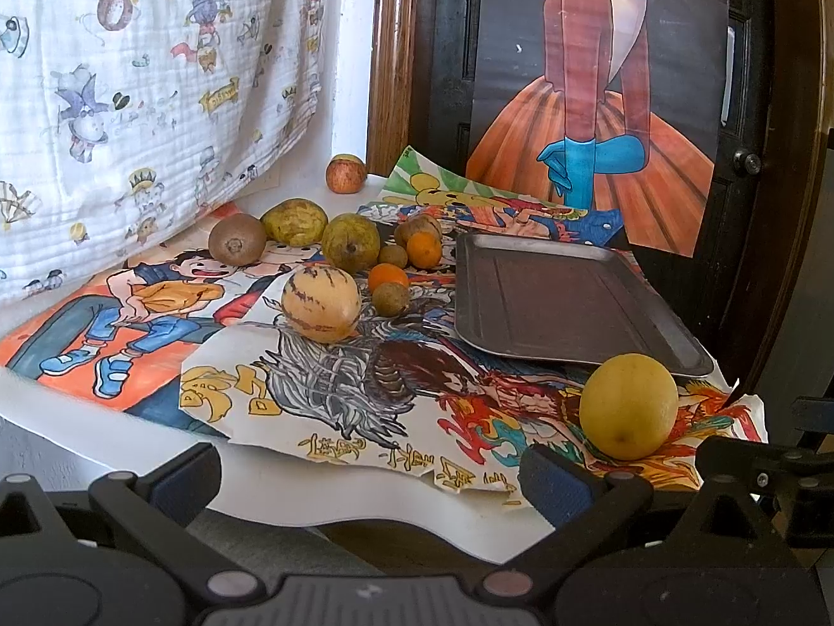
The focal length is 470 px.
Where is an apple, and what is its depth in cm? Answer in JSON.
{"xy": [346, 173], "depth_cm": 73.3}
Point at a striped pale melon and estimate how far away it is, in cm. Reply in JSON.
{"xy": [321, 304], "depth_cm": 28.9}
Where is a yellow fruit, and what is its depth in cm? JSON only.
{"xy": [628, 406], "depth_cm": 20.6}
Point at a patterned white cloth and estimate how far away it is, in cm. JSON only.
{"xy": [50, 59], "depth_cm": 22.3}
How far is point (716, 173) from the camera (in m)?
0.832
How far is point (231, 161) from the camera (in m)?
0.492
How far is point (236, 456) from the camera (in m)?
0.207
